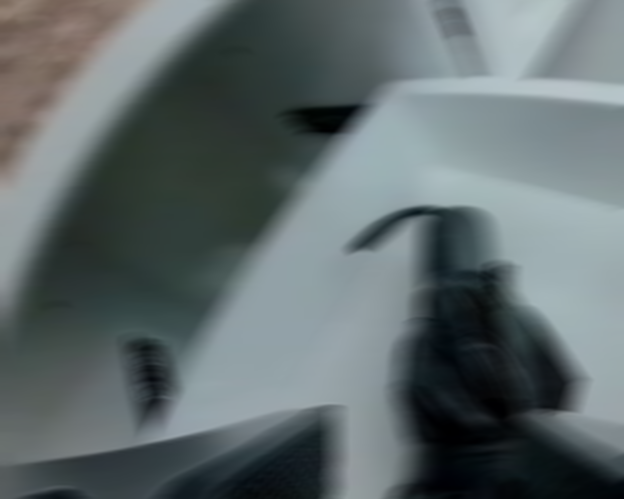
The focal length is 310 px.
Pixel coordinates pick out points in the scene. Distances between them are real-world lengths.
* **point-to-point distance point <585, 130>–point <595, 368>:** 0.133 metres
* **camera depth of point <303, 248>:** 0.227 metres
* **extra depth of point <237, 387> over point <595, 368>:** 0.124 metres
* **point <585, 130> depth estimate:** 0.116 metres
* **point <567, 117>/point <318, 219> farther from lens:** point <318, 219>
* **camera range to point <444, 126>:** 0.201 metres
